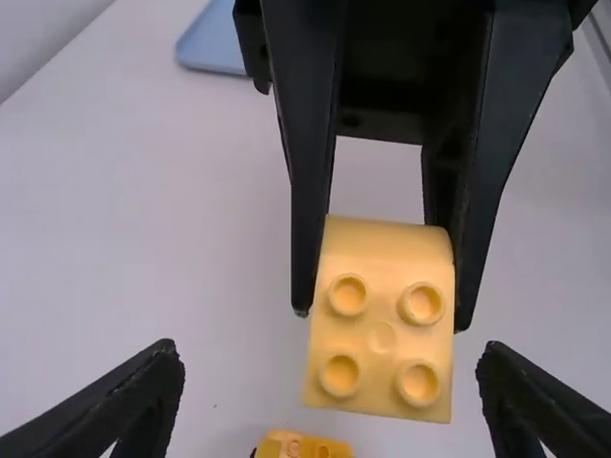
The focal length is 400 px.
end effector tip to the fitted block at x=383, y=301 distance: 22 millimeters
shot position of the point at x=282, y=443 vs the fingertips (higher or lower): lower
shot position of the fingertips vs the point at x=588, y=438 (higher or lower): higher
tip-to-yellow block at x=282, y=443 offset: left by 25 millimeters, down by 136 millimeters, forward by 71 millimeters
